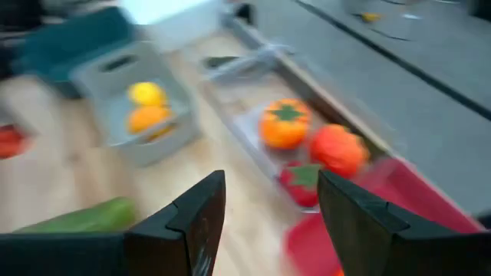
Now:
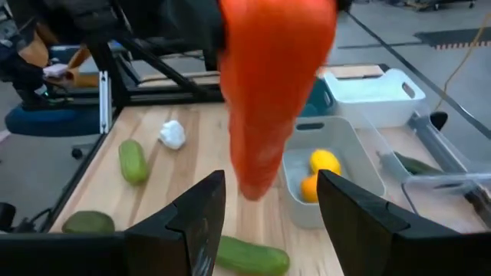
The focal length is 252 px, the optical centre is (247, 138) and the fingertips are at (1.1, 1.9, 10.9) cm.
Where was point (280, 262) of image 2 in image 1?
[121, 210]
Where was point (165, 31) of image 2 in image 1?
out of view
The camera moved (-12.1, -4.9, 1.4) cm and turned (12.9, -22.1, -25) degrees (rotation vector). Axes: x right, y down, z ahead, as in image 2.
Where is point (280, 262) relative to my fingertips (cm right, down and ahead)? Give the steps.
Same point in image 1: (121, 210)
Lens distortion: small
Corrected for the turn = (121, 210) rotated by (-12.9, 22.1, 25) degrees = (192, 223)
Disparity in x = 192 - 280 = -88 px
Pixels from centre = 192 - 247 = -55 px
Depth = (focal length * move right - pixels from centre * move ahead) / disparity = (252 * (-12.1) - (-55) * 1.4) / (-88) = (-3049.2 - (-77)) / (-88) = -2972.2 / (-88) = 33.8 cm
Right of the camera: about 4.4 cm
Down from the camera: about 16.8 cm
From the fingertips = (right, down, depth) - fingertips = (4.4, 16.8, 33.8) - (1.1, 1.9, 10.9) = (3.3, 14.9, 22.9) cm
Between the fingers? no
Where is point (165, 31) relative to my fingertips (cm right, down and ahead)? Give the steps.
Same point in image 1: out of view, so can't triangulate
Depth: about 12.9 cm
Right of the camera = (x - centre x) * depth / focal length = (165 - 247) * 12.9 / 252 = -4.2 cm
Down from the camera = (y - centre y) * depth / focal length = (31 - 138) * 12.9 / 252 = -5.5 cm
From the fingertips = (right, down, depth) - fingertips = (-4.2, -5.5, 12.9) - (1.1, 1.9, 10.9) = (-5.3, -7.4, 2.0) cm
Between the fingers? no
